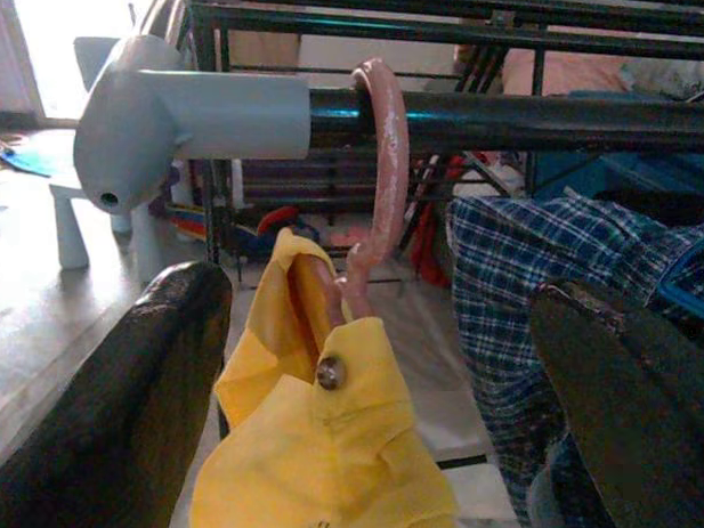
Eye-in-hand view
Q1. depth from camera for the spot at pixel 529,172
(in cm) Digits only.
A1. 85.2

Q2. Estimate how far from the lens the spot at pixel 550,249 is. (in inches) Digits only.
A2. 9.8

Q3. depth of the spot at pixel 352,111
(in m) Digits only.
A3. 0.135

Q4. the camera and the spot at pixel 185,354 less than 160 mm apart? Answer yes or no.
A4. yes

